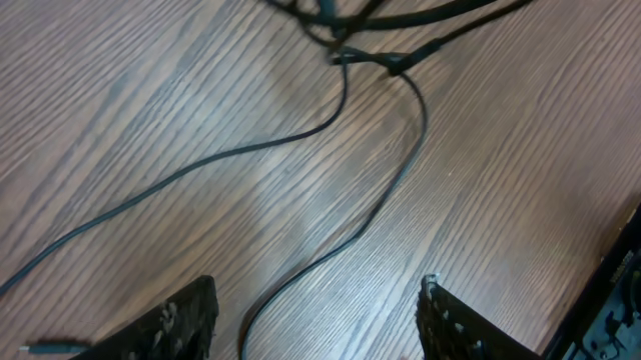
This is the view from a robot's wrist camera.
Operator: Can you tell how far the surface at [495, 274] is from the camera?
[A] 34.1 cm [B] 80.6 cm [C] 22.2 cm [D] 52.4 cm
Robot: [A] 34.1 cm
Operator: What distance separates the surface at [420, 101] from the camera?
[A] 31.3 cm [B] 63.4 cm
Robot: [A] 31.3 cm
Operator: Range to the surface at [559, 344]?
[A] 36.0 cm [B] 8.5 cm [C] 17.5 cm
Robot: [A] 36.0 cm
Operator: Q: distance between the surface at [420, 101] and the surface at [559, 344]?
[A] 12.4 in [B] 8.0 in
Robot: [A] 12.4 in
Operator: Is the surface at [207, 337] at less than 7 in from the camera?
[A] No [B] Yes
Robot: [B] Yes
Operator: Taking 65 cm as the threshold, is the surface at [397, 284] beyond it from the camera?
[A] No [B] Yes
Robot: [A] No
